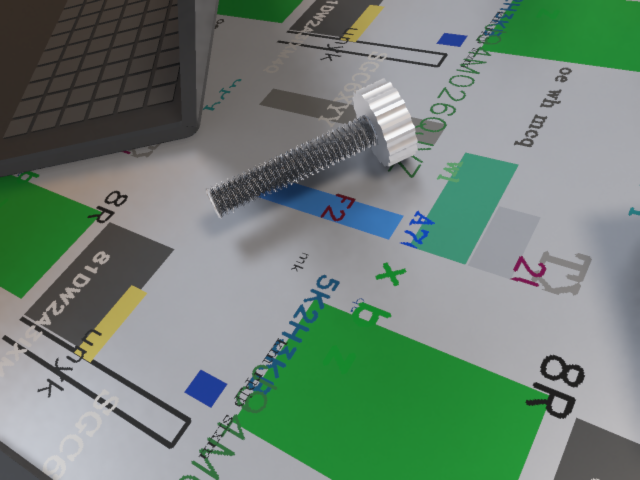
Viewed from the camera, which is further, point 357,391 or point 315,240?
point 315,240

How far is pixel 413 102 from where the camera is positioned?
308 mm

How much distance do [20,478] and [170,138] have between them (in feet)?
0.619

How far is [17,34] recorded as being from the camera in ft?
1.462

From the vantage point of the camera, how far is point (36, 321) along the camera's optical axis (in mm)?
274

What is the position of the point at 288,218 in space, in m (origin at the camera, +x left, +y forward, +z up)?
(0.015, 0.278, 0.010)

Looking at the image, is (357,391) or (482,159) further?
(482,159)

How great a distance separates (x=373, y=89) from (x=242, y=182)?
7.2 cm

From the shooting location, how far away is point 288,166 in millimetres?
265

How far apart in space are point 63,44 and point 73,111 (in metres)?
0.090

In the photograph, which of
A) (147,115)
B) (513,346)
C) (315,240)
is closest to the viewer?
(513,346)

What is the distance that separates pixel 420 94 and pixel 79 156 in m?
0.198

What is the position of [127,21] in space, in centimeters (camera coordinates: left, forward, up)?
(13.7, 41.4, 15.5)

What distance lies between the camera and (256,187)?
26.5cm

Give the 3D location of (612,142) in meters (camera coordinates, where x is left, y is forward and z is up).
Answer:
(-0.130, 0.260, 0.043)

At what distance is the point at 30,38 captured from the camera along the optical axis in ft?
1.431

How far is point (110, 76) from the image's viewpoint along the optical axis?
0.372 meters

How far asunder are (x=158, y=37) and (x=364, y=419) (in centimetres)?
29.8

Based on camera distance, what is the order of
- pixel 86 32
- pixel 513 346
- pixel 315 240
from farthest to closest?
pixel 86 32 > pixel 315 240 > pixel 513 346

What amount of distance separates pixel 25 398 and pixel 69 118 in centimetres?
17.7

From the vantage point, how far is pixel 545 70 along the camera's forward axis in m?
0.300

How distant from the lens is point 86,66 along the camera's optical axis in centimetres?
38.8
